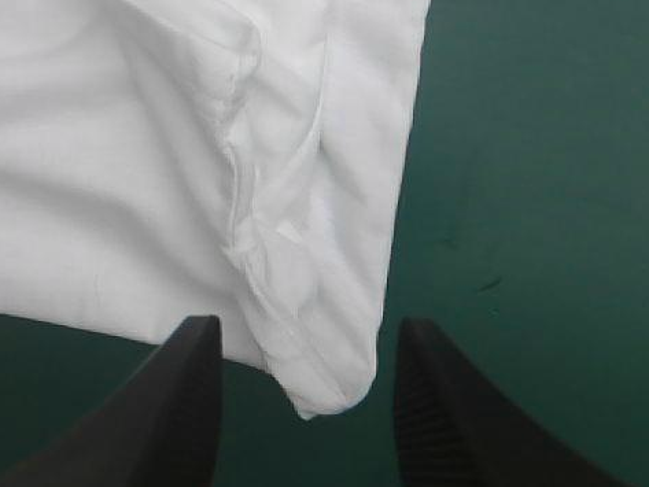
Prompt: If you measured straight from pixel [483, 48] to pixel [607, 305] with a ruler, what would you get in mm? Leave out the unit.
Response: 104

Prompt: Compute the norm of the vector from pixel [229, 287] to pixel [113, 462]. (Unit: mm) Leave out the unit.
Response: 171

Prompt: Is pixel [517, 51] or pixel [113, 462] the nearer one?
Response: pixel [113, 462]

